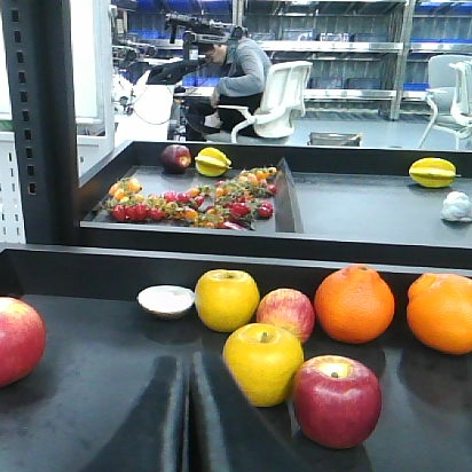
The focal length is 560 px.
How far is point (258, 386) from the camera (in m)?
0.548
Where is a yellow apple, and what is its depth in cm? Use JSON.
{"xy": [226, 292], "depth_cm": 68.8}
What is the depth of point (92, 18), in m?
1.378
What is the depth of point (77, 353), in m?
0.668
